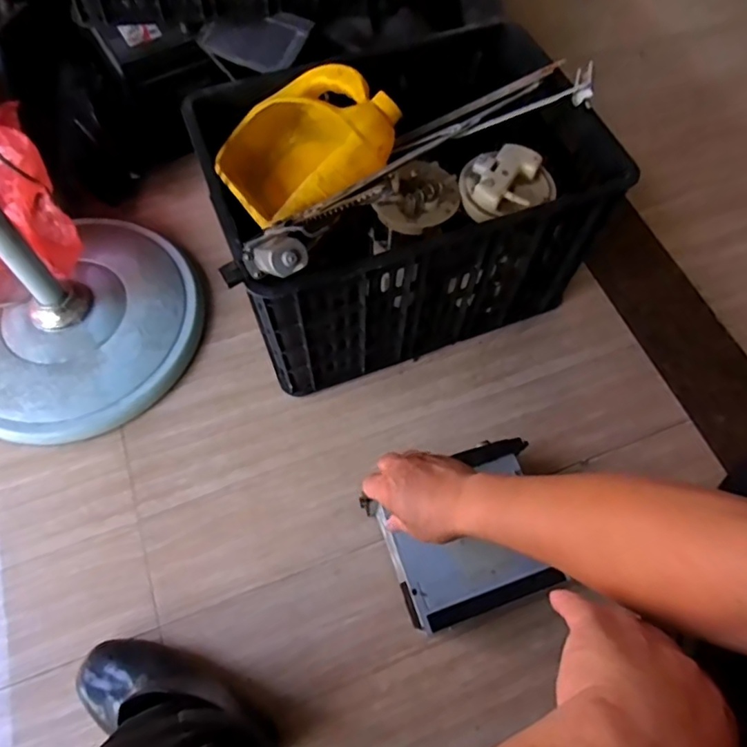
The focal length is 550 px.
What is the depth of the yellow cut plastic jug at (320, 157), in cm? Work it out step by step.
Endpoints: (233, 194), (384, 92)
Real size ≈ 24.3 cm
Size in the image = √((384 - 233)² + (194 - 92)²) = 182 px
Depth = focal length · real size / size in the image = 550 · 24.3 / 182 = 73.4 cm
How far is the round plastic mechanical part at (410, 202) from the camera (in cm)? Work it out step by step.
Endpoints: (372, 203), (459, 203)
Real size ≈ 11.4 cm
Size in the image = 459 - 372 = 87 px
Depth = focal length · real size / size in the image = 550 · 11.4 / 87 = 72.1 cm
